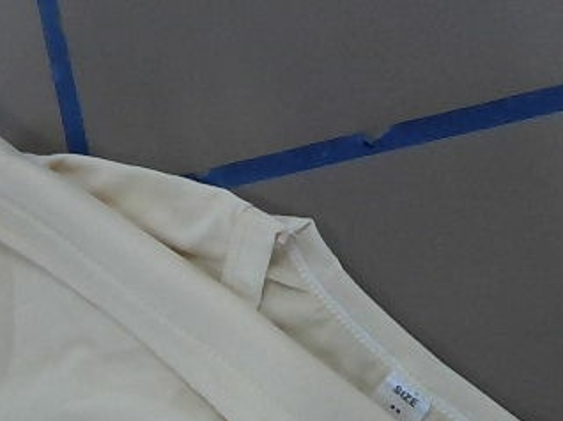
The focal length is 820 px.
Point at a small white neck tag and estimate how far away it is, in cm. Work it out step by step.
Location: (397, 395)
Edges: (381, 383), (423, 416)
Apparent size = sqrt((423 - 381)^2 + (416 - 383)^2) = 53 px
Actual size: about 2.0 cm
Distance = focal length * actual size / apparent size = 820 * 2.0 / 53 = 30.9 cm
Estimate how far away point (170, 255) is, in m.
0.34
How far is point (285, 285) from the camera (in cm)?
32.7
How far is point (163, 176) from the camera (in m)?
0.34
